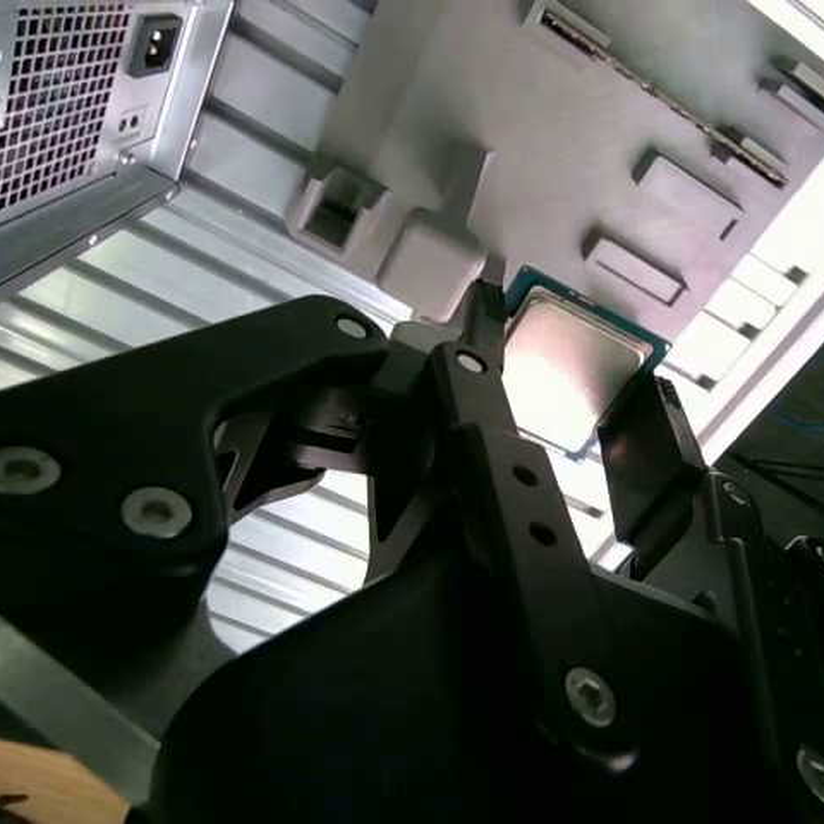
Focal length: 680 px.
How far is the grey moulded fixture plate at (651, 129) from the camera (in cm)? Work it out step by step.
True span ≈ 23.0 cm
Edge pixels: (339, 97), (797, 187)
Span in pixels = √((797 - 339)² + (187 - 97)²) = 467 px
Depth = focal length × true span / span in pixels = 680 × 23.0 / 467 = 33.5 cm
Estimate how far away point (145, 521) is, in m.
0.064
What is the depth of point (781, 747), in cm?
6.8
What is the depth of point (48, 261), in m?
0.251
